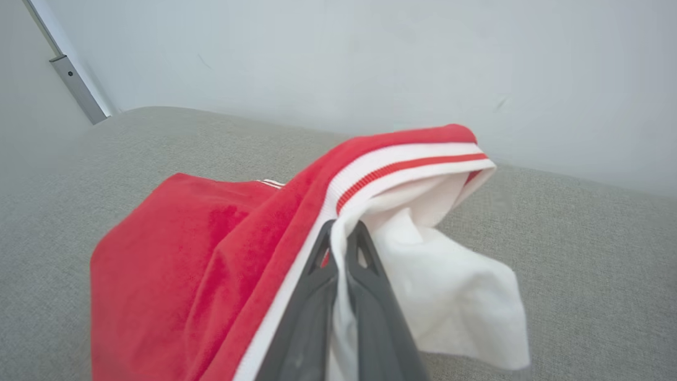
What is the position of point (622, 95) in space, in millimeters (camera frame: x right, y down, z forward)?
(333, -112, 332)

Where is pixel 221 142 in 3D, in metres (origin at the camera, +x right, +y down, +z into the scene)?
(-0.146, -0.060, 0.387)

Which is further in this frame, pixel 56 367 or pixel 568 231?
pixel 568 231

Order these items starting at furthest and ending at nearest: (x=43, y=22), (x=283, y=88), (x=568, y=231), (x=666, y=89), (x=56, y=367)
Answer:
(x=43, y=22) → (x=283, y=88) → (x=666, y=89) → (x=568, y=231) → (x=56, y=367)

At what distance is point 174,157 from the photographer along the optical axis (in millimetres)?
363

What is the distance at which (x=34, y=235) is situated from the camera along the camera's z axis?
11.47 inches

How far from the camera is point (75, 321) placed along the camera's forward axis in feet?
0.709

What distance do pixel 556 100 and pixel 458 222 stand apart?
10.16 inches

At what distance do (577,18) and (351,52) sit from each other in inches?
11.11

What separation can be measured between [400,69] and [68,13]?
31.83 inches

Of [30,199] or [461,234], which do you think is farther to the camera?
[30,199]

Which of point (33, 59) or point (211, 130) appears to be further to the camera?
point (33, 59)

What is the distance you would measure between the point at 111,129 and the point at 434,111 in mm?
490

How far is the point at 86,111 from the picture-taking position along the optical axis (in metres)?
0.859

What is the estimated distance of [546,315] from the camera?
180mm

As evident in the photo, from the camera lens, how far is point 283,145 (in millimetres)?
369

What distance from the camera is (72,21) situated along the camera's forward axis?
2.370 feet

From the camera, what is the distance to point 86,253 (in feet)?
0.862

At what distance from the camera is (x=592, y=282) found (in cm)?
19.4

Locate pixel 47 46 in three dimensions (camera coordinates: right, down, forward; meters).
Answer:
(-0.725, -0.360, 0.756)

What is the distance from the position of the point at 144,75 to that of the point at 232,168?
1.907ft

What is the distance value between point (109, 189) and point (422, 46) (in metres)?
0.414

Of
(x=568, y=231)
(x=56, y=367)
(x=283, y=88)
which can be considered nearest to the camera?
(x=56, y=367)
